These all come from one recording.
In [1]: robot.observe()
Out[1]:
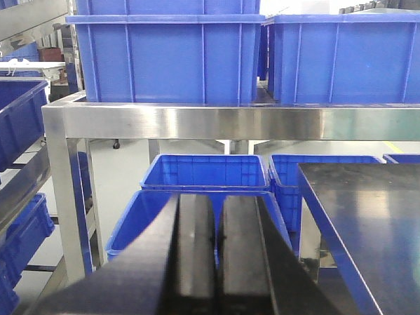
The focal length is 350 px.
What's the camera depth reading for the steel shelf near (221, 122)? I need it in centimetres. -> 59.9 centimetres
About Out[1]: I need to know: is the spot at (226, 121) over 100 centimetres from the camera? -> nope
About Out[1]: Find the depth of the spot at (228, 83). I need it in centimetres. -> 62.8 centimetres
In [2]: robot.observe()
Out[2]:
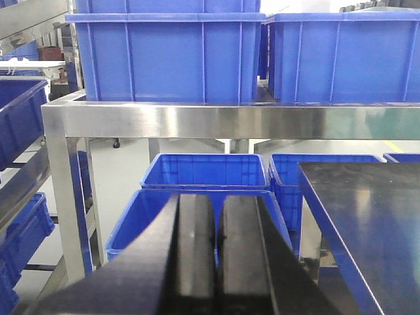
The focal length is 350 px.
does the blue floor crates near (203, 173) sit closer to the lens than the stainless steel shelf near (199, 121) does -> nope
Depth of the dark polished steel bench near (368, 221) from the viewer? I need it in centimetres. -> 44.4 centimetres
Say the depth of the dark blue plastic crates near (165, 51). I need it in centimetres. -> 61.2 centimetres
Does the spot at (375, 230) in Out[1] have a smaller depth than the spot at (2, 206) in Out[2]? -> yep
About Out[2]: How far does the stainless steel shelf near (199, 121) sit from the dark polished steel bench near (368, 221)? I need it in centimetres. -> 30.0 centimetres
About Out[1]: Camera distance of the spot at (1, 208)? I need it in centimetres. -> 89.8 centimetres
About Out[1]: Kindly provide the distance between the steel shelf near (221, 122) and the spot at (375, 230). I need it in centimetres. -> 28.9 centimetres
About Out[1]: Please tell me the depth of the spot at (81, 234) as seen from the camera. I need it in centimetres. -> 69.5 centimetres
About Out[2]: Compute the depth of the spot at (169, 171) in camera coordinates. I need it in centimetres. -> 138.0 centimetres
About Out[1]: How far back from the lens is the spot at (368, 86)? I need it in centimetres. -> 64.2 centimetres
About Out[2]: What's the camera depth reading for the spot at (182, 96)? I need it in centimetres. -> 64.0 centimetres
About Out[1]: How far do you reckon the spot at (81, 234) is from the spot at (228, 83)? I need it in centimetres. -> 41.2 centimetres
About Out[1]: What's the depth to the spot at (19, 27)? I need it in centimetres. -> 72.6 centimetres
